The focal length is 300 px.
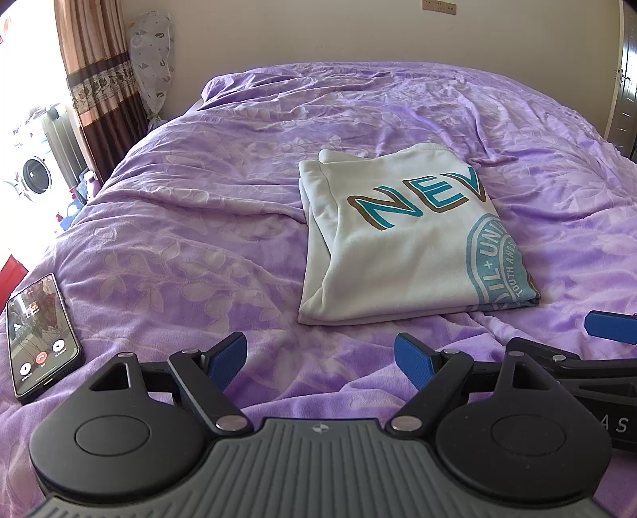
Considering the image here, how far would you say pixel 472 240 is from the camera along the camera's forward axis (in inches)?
11.24

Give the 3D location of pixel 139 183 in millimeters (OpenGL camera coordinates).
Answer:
(-270, 124, -374)

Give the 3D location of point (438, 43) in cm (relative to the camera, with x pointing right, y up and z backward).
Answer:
(83.7, 155.7, -152.5)

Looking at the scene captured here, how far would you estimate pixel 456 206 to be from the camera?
1.094 feet

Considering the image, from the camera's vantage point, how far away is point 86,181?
1.36 metres

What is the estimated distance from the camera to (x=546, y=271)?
26.8 centimetres

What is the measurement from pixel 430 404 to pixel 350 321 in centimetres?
19.5

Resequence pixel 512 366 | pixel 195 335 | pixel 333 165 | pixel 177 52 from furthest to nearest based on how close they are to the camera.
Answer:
1. pixel 177 52
2. pixel 333 165
3. pixel 195 335
4. pixel 512 366

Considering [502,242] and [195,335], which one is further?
[502,242]

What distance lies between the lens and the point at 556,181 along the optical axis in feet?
1.19

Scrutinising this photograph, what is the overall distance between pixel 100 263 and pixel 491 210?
44.5 centimetres

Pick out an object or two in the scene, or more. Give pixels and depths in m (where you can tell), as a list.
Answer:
- brown curtain [100,80]: 1.031 m
- phone [42,335]
- cream T-shirt [398,239]: 0.293 m
- purple bedspread [199,223]: 0.331 m

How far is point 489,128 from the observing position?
1.902 ft

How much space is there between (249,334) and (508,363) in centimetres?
19.0

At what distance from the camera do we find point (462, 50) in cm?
153.1

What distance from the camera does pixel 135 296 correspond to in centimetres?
22.2

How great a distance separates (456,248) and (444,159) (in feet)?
0.68

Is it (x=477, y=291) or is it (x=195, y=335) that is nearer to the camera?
(x=195, y=335)
